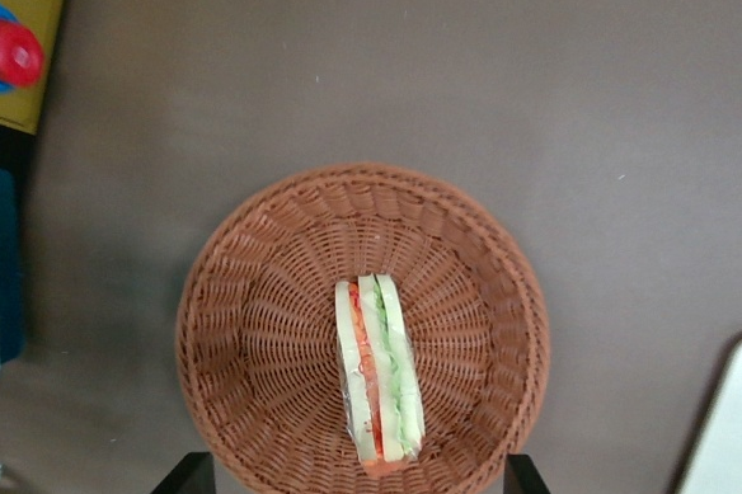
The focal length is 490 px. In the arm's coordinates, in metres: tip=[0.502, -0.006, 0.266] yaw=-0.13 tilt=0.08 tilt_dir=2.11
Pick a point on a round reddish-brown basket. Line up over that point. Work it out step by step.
Round reddish-brown basket: at (257, 340)
Spot straight below the gripper: (394, 346)
Gap right in the image ≈ -0.124 m
Gap up in the image ≈ -0.008 m
Image right, in the arm's axes = (cos(yaw), sin(yaw)) = (cos(-0.13), sin(-0.13)) = (0.992, -0.130)
Image up, in the arm's axes = (-sin(yaw), cos(yaw)) = (0.130, 0.992)
Move = gap right × image right + gap up × image up = -0.124 × (0.992, -0.130) + (-0.008) × (0.130, 0.992) = (-0.124, 0.008) m
Goal = tip + move = (0.502, -0.006) + (-0.124, 0.008) = (0.378, 0.002) m
Distance to move = √((-0.124)² + 0.008²) = 0.124 m
Lined up before the move (within 0.02 m)? 0.124 ≥ 0.02, so no
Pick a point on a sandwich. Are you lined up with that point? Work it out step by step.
Sandwich: at (384, 398)
Spot straight below the gripper: (394, 346)
Gap right in the image ≈ -0.006 m
Gap up in the image ≈ -0.031 m
Image right, in the arm's axes = (cos(yaw), sin(yaw)) = (cos(-0.13), sin(-0.13)) = (0.992, -0.130)
Image up, in the arm's axes = (-sin(yaw), cos(yaw)) = (0.130, 0.992)
Move = gap right × image right + gap up × image up = -0.006 × (0.992, -0.130) + (-0.031) × (0.130, 0.992) = (-0.010, -0.030) m
Goal = tip + move = (0.502, -0.006) + (-0.010, -0.030) = (0.492, -0.036) m
Distance to move = √((-0.010)² + (-0.030)²) = 0.032 m
Lined up (within 0.02 m)? 0.032 ≥ 0.02, so no
